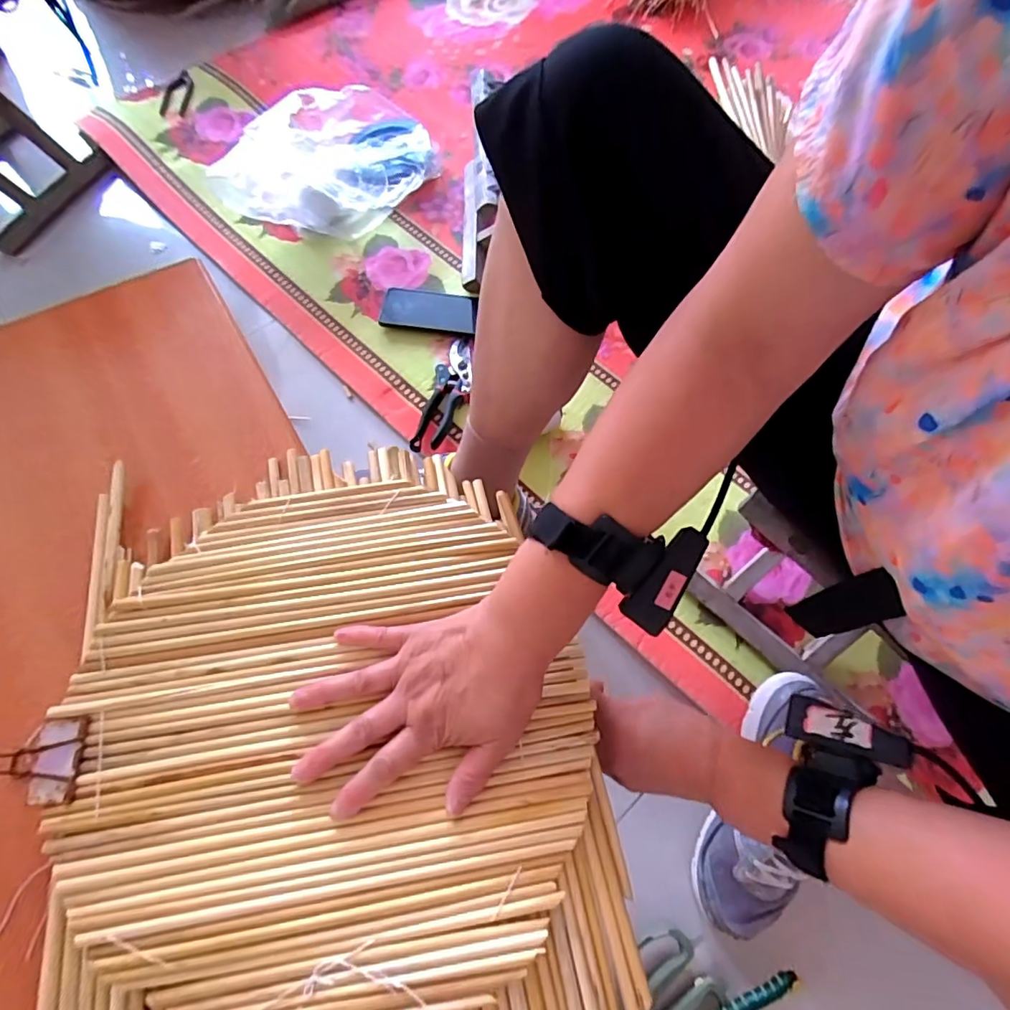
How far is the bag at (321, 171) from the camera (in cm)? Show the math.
Endpoints: (206, 170), (437, 170)
Real size: about 36.5 cm
Size in the image = 437 - 206 = 231 px
Focal length: about 530 px
Depth = focal length * real size / size in the image = 530 * 36.5 / 231 = 83.7 cm
